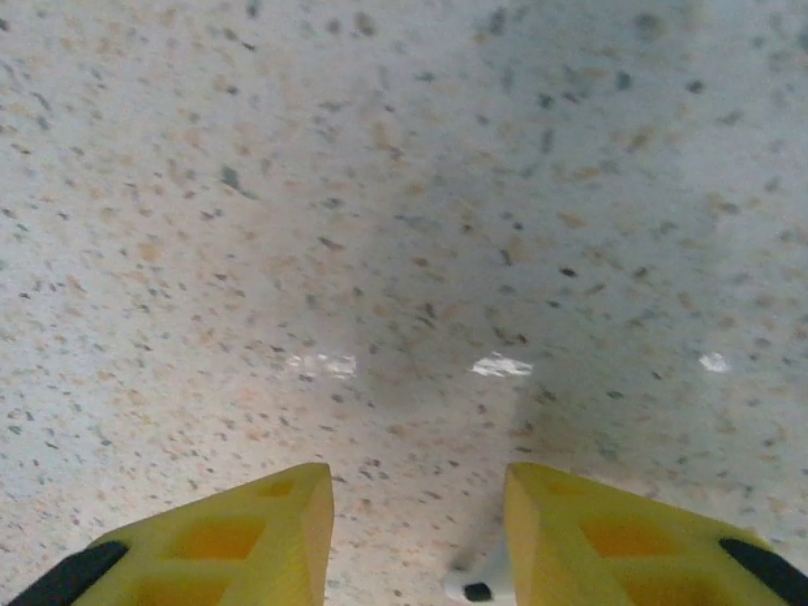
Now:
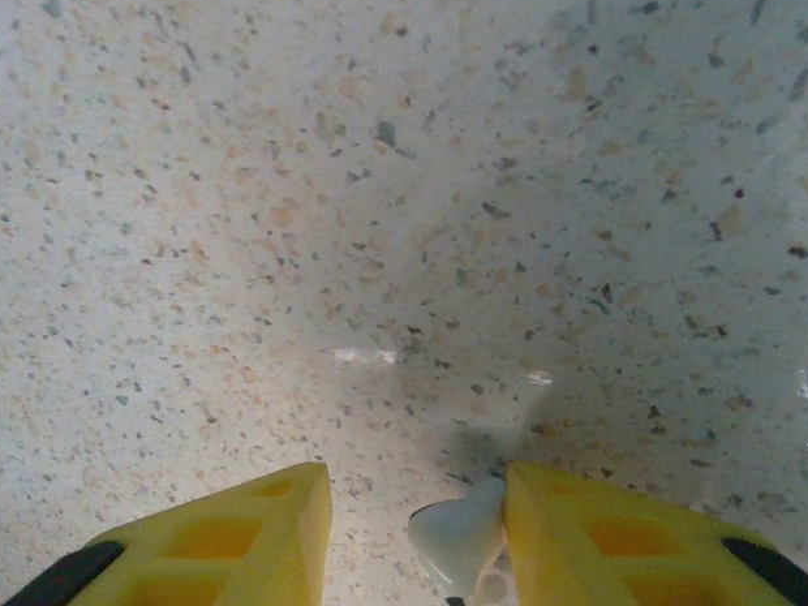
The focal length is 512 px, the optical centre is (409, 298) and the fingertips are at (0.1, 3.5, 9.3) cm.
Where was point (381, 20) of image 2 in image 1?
[213, 80]
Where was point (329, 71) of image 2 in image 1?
[173, 122]
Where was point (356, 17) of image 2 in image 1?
[191, 77]
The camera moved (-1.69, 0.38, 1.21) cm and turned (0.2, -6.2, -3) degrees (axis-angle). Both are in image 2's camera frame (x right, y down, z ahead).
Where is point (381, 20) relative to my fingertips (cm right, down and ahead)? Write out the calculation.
In image 1: (213, 80)
Lens distortion: small
Corrected for the turn = (213, 80) rotated by (-0.2, 6.2, 3) degrees = (285, 81)
Shift in x = 285 - 381 = -96 px
Pixels from centre = 285 - 409 = -124 px
Depth = (focal length * move right - pixels from centre * move ahead) / shift = (512 * (-1.69) - (-124) * 1.21) / (-96) = (-865.28 - (-150.04)) / (-96) = -715.24 / (-96) = 7.5 cm
Right of the camera = (x - centre x) * depth / focal length = (381 - 409) * 7.5 / 512 = -0.4 cm
Down from the camera = (y - centre y) * depth / focal length = (20 - 298) * 7.5 / 512 = -4.1 cm
Offset = (right, down, depth) - fingertips = (-0.4, -4.1, 7.5) - (0.1, 3.5, 9.3) = (-0.5, -7.6, -1.8) cm
Would the fingertips close on that exact spot? no
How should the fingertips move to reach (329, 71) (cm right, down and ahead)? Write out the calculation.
In image 1: (173, 122)
Lens distortion: small
Corrected for the turn = (173, 122) rotated by (-0.2, 6.2, 3) degrees = (246, 121)
Shift in x = 246 - 329 = -83 px
Pixels from centre = 246 - 409 = -163 px
Depth = (focal length * move right - pixels from centre * move ahead) / shift = (512 * (-1.69) - (-163) * 1.21) / (-83) = (-865.28 - (-197.23)) / (-83) = -668.05 / (-83) = 8.0 cm
Right of the camera = (x - centre x) * depth / focal length = (329 - 409) * 8.0 / 512 = -1.2 cm
Down from the camera = (y - centre y) * depth / focal length = (71 - 298) * 8.0 / 512 = -3.5 cm
Offset = (right, down, depth) - fingertips = (-1.2, -3.5, 8.0) - (0.1, 3.5, 9.3) = (-1.3, -7.0, -1.3) cm
Would the fingertips close on that exact spot? no
